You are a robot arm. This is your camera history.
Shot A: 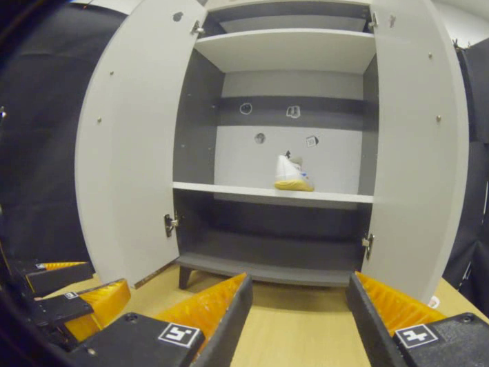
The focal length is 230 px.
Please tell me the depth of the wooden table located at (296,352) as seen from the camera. Around 295 mm.
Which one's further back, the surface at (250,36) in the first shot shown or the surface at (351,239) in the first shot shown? The surface at (351,239) in the first shot shown.
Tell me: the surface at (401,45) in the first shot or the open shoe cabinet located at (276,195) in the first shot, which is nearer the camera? The surface at (401,45) in the first shot.
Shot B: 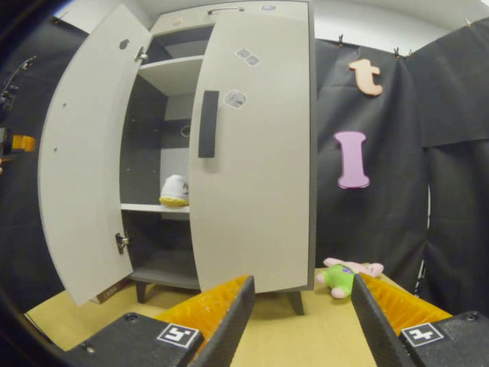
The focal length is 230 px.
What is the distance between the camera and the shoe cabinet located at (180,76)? Around 616 mm.
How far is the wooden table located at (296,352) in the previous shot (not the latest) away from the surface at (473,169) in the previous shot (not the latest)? Around 1100 mm.
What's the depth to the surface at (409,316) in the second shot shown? Around 66 mm.
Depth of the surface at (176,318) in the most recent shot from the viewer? Around 90 mm.
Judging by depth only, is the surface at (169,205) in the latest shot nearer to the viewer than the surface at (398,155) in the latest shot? Yes.
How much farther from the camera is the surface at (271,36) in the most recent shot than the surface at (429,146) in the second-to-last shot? 271 mm.
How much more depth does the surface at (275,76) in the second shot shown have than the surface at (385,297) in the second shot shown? Around 361 mm.
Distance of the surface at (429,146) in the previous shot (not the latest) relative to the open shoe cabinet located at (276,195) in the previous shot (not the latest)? Around 302 mm.
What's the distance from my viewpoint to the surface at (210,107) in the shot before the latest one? Around 690 mm.
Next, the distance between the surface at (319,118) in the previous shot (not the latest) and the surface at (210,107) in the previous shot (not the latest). Around 358 mm.
